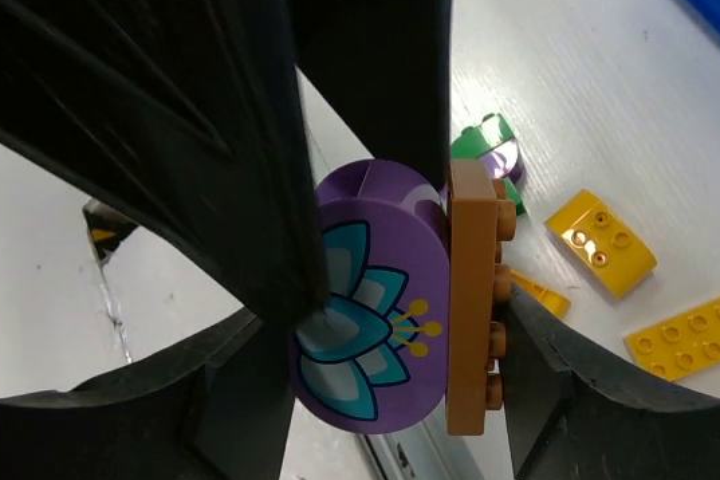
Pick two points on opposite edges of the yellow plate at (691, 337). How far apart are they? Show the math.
Actual size ≈ 3.2 cm
Edge pixels: (681, 313), (704, 369)
Size in the image = √((704 − 681)² + (369 − 313)²) = 61 px
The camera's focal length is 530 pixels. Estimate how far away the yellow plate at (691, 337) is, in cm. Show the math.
Depth = focal length × actual size / size in the image = 530 × 3.2 / 61 = 27.8 cm
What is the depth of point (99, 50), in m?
0.079
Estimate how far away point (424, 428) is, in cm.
34.7
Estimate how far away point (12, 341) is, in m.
0.451
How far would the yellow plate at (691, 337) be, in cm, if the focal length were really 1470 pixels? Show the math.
Depth = focal length × actual size / size in the image = 1470 × 3.2 / 61 = 77.1 cm
